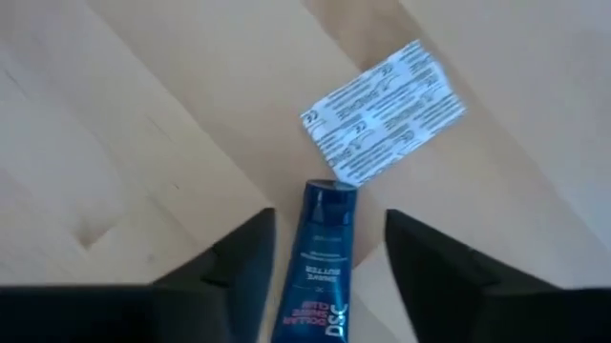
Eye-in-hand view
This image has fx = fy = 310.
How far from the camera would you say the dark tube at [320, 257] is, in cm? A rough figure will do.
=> That's 15 cm.
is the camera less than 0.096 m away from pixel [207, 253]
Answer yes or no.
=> yes
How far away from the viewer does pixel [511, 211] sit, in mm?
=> About 196 mm from the camera.
